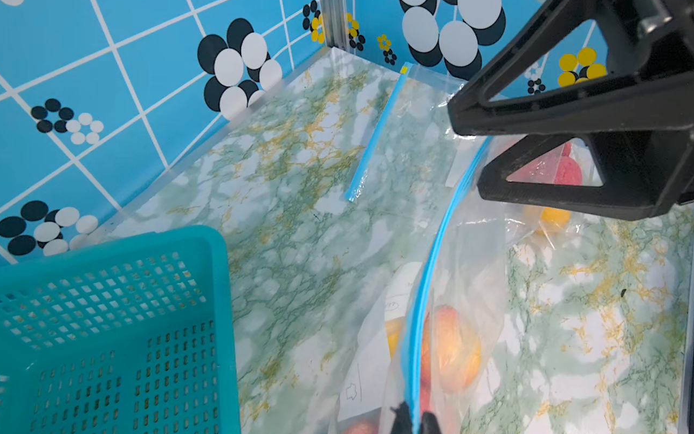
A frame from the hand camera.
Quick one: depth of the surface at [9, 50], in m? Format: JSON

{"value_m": 0.432}

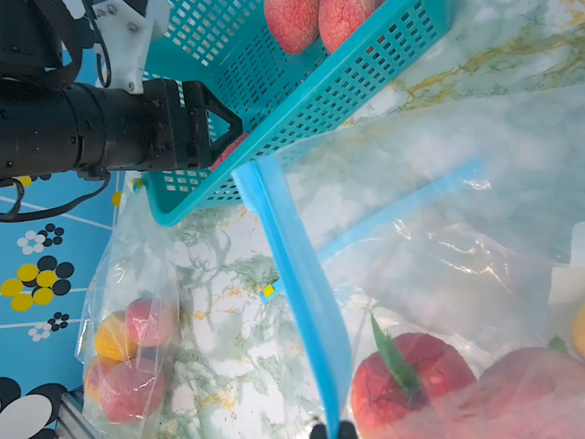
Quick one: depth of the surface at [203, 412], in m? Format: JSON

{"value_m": 0.434}

